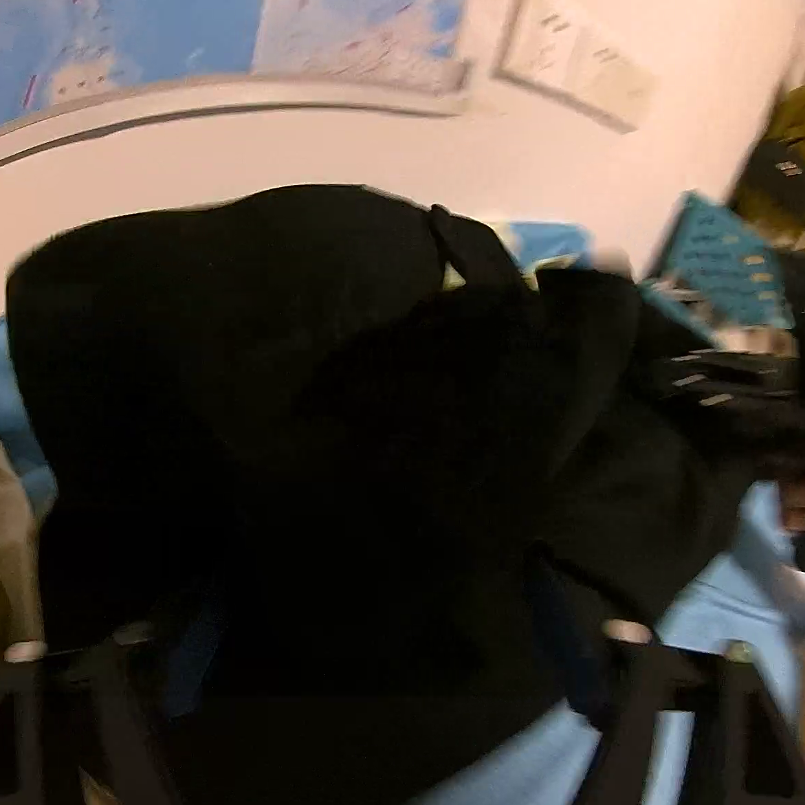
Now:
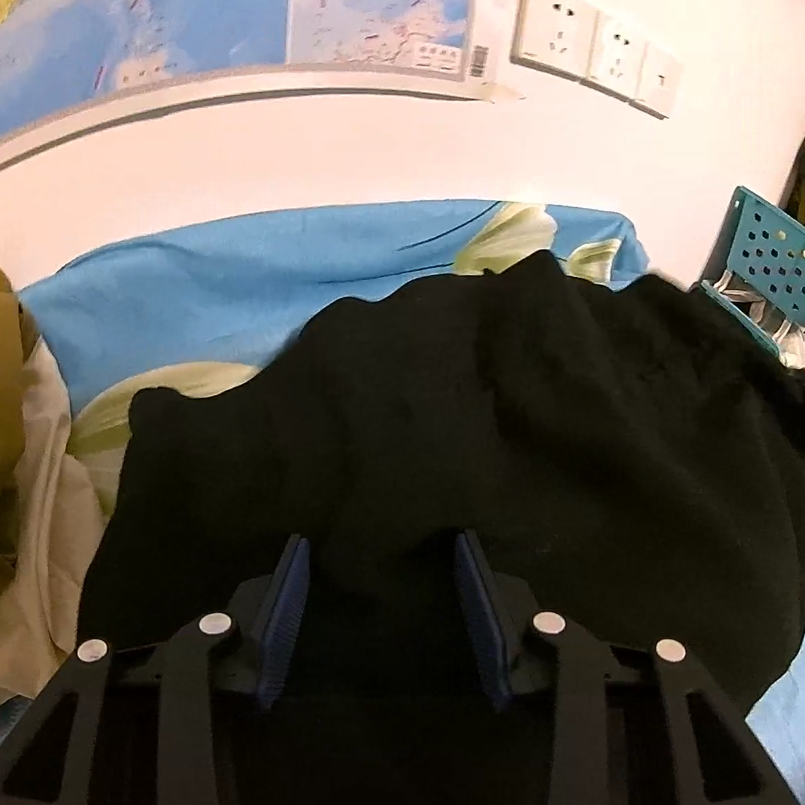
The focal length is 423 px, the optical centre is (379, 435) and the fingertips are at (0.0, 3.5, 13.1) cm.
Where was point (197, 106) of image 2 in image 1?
[143, 124]
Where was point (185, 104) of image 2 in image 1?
[129, 123]
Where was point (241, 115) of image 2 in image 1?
[192, 135]
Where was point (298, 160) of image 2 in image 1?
[253, 185]
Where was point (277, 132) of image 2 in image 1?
[232, 153]
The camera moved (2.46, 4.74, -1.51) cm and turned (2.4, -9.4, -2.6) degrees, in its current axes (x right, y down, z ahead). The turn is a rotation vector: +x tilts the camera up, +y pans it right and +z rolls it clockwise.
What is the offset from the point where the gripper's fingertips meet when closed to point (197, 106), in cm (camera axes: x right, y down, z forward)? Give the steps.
In image 1: (143, 124)
Lens distortion: too large to triangulate
Estimated depth ≈ 18.0 cm
Right of the camera ≈ -11.0 cm
Down from the camera ≈ -20.0 cm
From the fingertips = (right, down, depth) - fingertips = (-11.0, -20.0, 18.0) - (0.0, 3.5, 13.1) = (-11.0, -23.5, 4.9) cm
If I closed now, would that point be between the fingertips? no
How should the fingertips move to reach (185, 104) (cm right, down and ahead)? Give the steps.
In image 1: (129, 123)
Lens distortion: too large to triangulate
Estimated depth ≈ 17.5 cm
Right of the camera ≈ -11.6 cm
Down from the camera ≈ -19.9 cm
From the fingertips = (right, down, depth) - fingertips = (-11.6, -19.9, 17.5) - (0.0, 3.5, 13.1) = (-11.6, -23.4, 4.4) cm
If I closed now, would that point be between the fingertips? no
